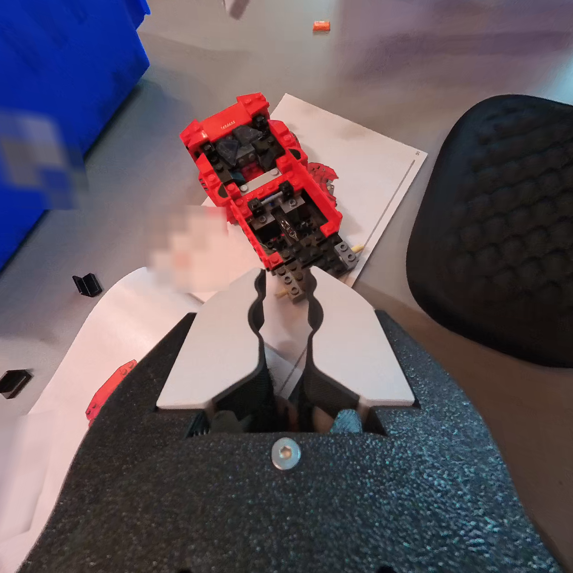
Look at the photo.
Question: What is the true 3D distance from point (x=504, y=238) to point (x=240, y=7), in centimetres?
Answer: About 18.2 centimetres, straight-line.

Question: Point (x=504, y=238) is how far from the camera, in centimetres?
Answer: Somewhere near 14.4 centimetres.

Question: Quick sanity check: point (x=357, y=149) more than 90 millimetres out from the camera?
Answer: yes

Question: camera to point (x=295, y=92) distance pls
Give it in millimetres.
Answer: Roughly 209 millimetres from the viewpoint.

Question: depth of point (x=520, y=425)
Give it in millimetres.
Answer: It's roughly 134 millimetres from the lens.

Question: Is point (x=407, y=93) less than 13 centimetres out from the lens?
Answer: no

